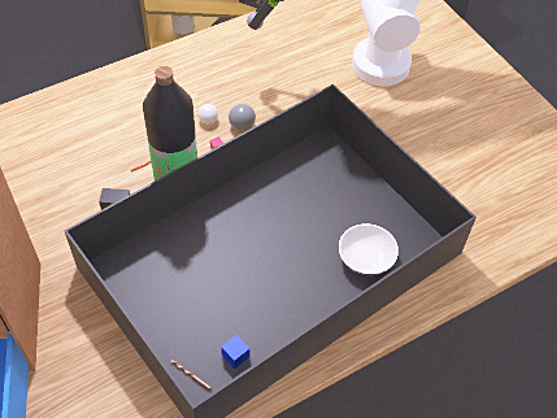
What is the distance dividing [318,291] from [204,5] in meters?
1.596

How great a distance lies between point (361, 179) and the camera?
5.217 feet

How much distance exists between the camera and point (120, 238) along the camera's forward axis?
1472mm

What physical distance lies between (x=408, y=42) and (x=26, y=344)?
967 millimetres

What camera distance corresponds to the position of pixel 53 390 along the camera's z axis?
1.313 meters

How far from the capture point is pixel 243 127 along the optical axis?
162.9 centimetres

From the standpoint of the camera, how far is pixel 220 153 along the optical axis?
4.890 ft

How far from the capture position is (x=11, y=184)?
1.560 meters

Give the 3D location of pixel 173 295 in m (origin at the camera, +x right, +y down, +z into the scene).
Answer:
(-0.190, 0.156, 1.422)

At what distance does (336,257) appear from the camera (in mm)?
1480

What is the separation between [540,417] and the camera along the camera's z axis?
6.977 ft

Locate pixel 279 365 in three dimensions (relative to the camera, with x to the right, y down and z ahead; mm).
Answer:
(2, 256, 1287)

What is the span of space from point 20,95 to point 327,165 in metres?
1.550

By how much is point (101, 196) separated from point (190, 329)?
322mm

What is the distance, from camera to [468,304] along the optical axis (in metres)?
1.436

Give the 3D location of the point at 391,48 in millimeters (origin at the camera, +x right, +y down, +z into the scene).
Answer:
(236, -335, 1668)
